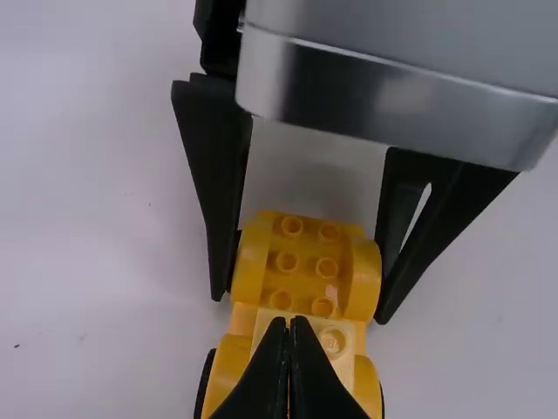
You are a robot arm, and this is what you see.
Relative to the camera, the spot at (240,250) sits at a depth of 126 millimetres.
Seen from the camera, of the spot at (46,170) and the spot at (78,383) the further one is the spot at (46,170).
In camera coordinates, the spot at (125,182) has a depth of 169 millimetres.
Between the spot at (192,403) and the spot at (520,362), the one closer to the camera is the spot at (192,403).
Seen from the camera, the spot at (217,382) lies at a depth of 104 millimetres.
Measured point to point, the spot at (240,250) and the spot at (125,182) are 81 millimetres apart.
